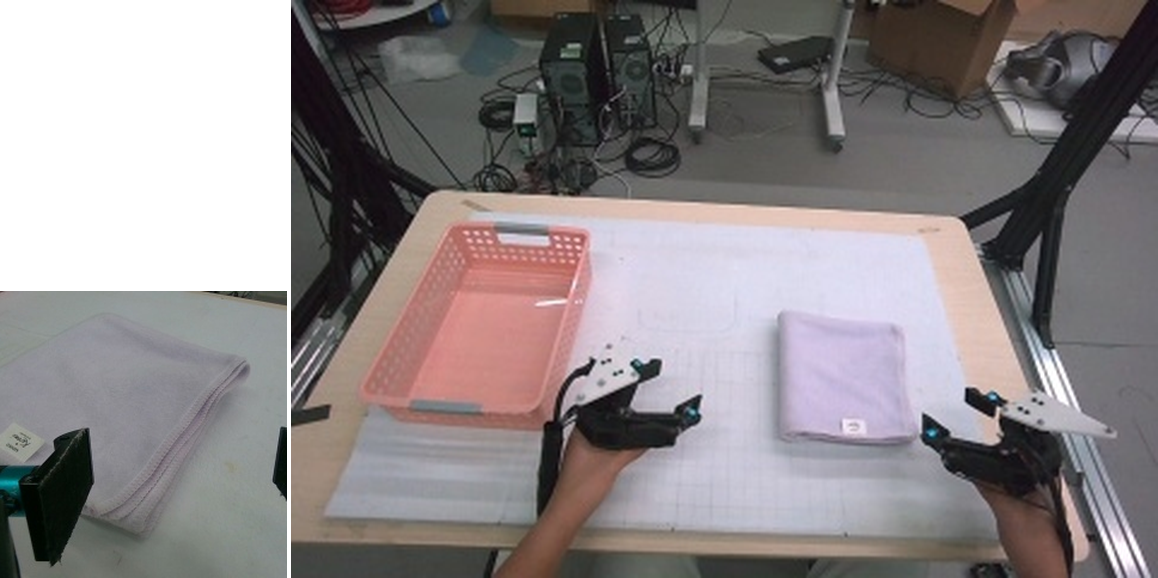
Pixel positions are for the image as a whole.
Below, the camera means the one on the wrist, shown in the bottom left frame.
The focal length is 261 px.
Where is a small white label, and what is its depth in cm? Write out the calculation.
Position in the image: (16, 439)
Edge pixels: (10, 453), (25, 429)
Size in the image = sqrt((25 - 10)^2 + (453 - 429)^2) = 28 px
Actual size: about 1.8 cm
Distance = focal length * actual size / size in the image = 261 * 1.8 / 28 = 16.8 cm
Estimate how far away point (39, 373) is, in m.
0.209
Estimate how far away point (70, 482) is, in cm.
8.2
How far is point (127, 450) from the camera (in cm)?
16.5
